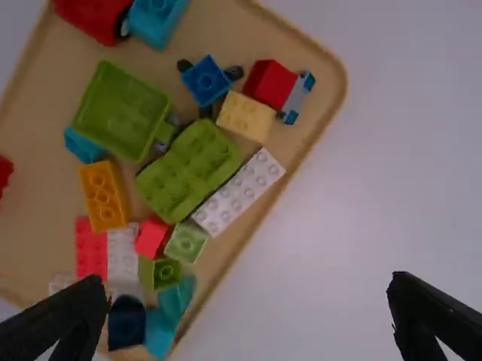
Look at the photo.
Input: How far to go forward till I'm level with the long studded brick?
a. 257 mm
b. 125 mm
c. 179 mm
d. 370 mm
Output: c
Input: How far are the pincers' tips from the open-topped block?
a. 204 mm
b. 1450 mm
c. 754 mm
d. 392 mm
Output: a
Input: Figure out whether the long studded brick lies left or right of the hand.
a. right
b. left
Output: b
